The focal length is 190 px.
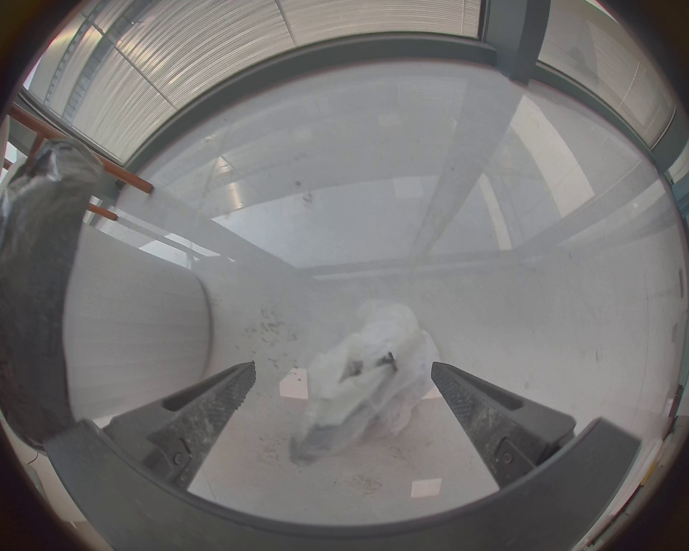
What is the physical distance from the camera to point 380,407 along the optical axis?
141 millimetres

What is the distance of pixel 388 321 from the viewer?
15.6 centimetres

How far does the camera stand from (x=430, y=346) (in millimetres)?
142

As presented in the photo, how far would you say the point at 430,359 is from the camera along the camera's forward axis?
142 mm

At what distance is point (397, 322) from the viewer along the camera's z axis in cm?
15.2

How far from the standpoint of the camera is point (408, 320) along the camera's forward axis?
15.1 cm
